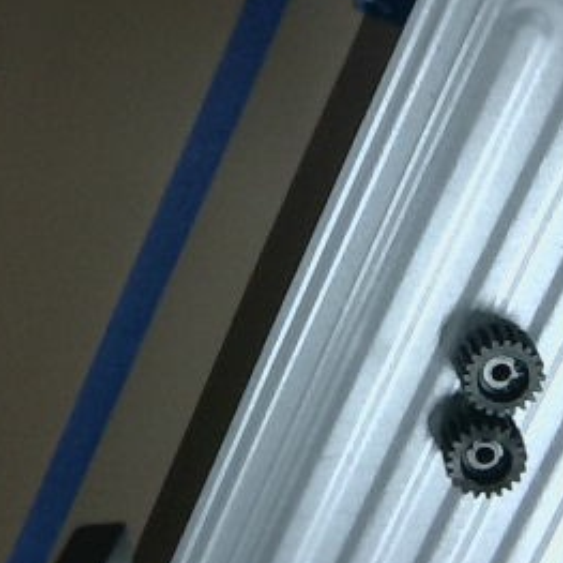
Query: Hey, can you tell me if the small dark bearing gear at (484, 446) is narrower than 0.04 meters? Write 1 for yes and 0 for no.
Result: 1
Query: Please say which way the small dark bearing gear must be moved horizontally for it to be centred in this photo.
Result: left
